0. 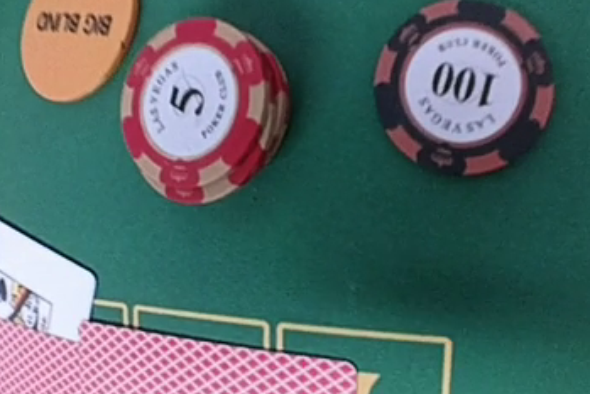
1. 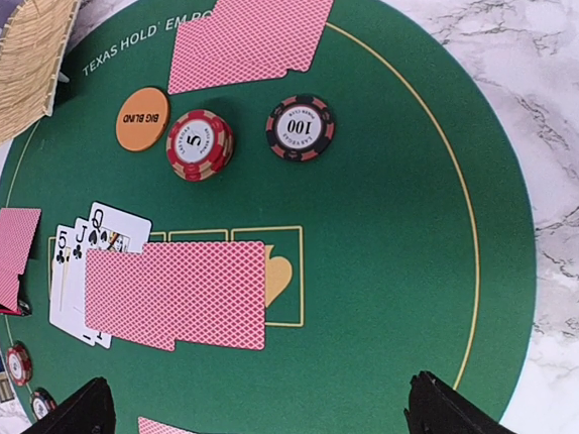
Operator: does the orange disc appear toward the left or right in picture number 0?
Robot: Left.
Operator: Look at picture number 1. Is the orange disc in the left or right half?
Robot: Left.
